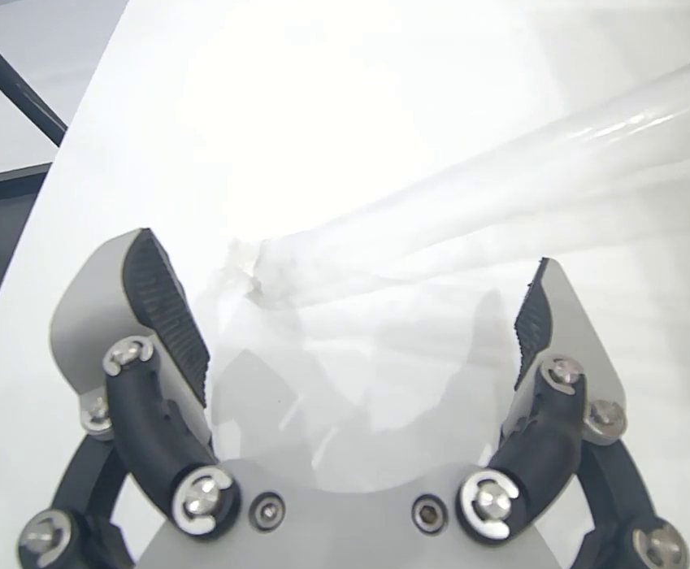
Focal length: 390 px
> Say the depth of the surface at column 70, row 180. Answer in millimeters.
204 millimeters
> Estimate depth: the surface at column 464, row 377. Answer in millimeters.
143 millimeters
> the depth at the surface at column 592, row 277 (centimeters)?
15.2 centimeters
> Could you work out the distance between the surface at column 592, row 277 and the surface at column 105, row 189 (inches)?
9.2 inches
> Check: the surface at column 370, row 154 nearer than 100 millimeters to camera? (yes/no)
No
